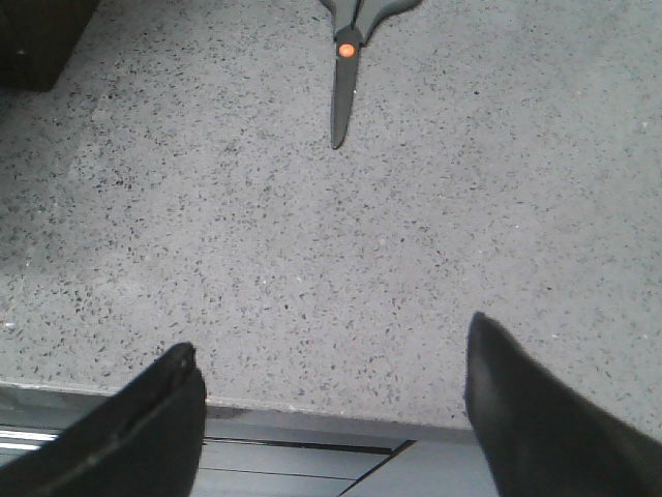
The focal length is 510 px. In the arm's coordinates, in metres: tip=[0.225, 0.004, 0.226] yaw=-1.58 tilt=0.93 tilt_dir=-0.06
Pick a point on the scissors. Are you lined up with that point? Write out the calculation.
Scissors: at (357, 18)
Spot straight below the gripper: (320, 464)
Error right in the image ≈ 0.025 m
Error up in the image ≈ 0.288 m
Image right, in the arm's axes = (cos(yaw), sin(yaw)) = (cos(-1.58), sin(-1.58)) = (-0.009, -1.000)
Image up, in the arm's axes = (-sin(yaw), cos(yaw)) = (1.000, -0.009)
Move = error right · image right + error up · image up = 0.025 · (-0.009, -1.000) + 0.288 · (1.000, -0.009) = (0.288, -0.028) m
Goal = tip + move = (0.225, 0.004) + (0.288, -0.028) = (0.513, -0.024) m
Distance to move = √(0.288² + (-0.028)²) = 0.289 m
Lined up (within 0.02 m)? 0.289 ≥ 0.02, so no
